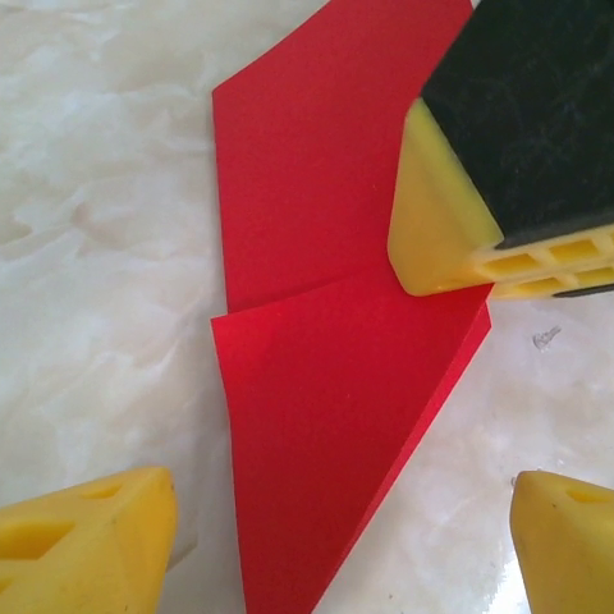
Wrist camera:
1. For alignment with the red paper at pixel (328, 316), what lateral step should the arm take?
0.5 cm to the left
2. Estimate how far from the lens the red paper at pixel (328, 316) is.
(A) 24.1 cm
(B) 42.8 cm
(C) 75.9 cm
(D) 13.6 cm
D
